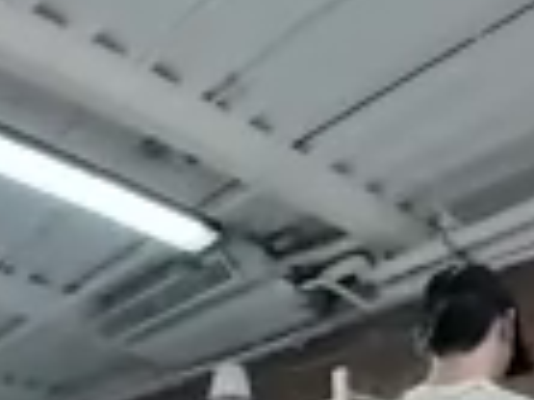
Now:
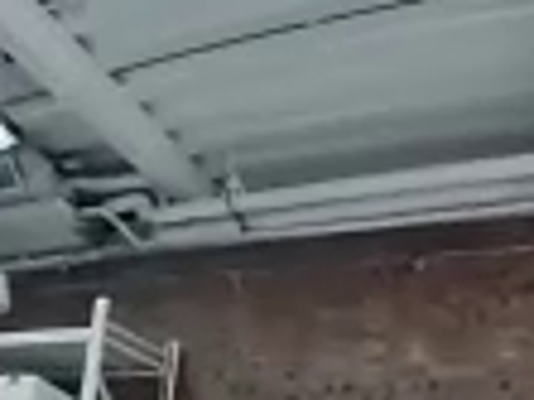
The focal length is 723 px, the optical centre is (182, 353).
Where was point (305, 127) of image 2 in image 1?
[506, 144]
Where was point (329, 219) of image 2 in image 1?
out of view
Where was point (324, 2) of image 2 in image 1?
[484, 11]
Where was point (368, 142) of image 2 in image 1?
out of view
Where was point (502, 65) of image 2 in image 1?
out of view
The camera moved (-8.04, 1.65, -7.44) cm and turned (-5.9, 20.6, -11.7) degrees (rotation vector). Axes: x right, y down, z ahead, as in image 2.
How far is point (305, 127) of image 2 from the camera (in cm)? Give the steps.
Same point in image 1: (506, 144)
Lens distortion: too large to triangulate
Depth ≈ 324.2 cm
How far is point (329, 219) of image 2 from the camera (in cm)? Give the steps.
Same point in image 1: out of view, so can't triangulate
Depth ≈ 319.6 cm
